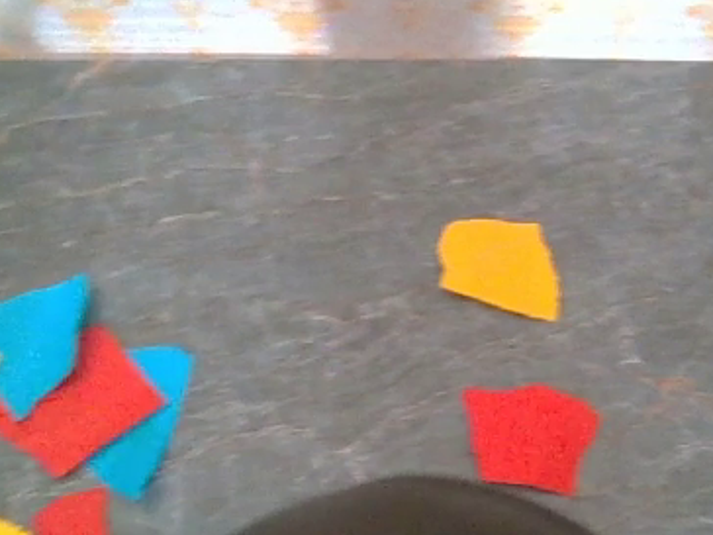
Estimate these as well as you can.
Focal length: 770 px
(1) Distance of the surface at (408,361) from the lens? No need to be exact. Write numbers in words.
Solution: thirty-seven centimetres
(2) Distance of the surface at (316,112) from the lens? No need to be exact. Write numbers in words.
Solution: fifty centimetres
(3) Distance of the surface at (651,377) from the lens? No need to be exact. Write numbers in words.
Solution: thirty-five centimetres
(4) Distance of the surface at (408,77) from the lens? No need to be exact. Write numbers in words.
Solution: fifty-two centimetres
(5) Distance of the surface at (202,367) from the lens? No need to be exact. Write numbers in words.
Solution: thirty-eight centimetres
